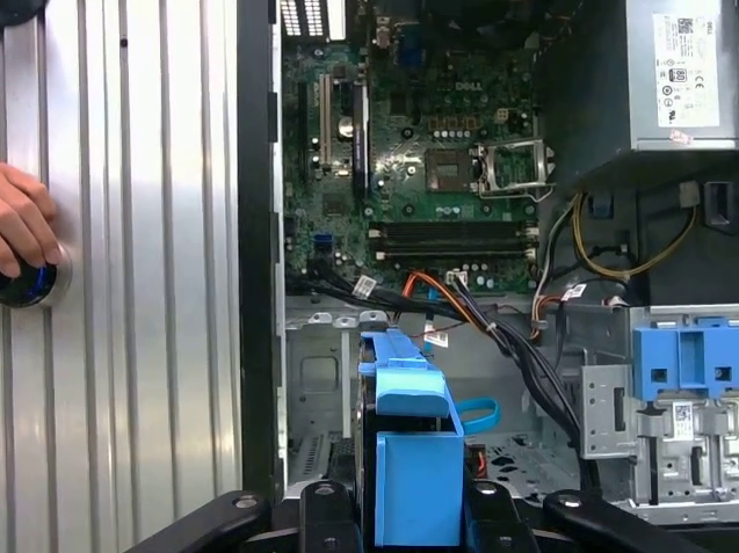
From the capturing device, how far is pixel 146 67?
45.8 centimetres

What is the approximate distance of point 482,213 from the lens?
44.5 centimetres

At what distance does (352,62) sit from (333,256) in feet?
0.624

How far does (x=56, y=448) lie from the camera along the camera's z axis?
1.438 ft

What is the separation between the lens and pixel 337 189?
0.440 metres

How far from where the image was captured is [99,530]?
438 mm

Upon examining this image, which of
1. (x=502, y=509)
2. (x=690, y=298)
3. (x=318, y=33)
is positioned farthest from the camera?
(x=318, y=33)

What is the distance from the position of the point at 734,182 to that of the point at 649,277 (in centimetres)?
14.1

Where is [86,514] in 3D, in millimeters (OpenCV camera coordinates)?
(-275, 231, 437)

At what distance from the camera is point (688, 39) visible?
31.2cm

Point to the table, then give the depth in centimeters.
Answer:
[138,348], 44.6 centimeters

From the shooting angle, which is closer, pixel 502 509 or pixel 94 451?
pixel 502 509

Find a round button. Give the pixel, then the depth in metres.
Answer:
(22,283), 0.403 metres

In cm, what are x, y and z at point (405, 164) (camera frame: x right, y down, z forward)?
(3.4, -10.8, 44.4)

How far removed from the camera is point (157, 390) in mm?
445

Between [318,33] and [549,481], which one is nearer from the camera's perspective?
[549,481]

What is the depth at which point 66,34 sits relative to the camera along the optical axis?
456mm

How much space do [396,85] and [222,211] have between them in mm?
210

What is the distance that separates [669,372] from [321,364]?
287 mm
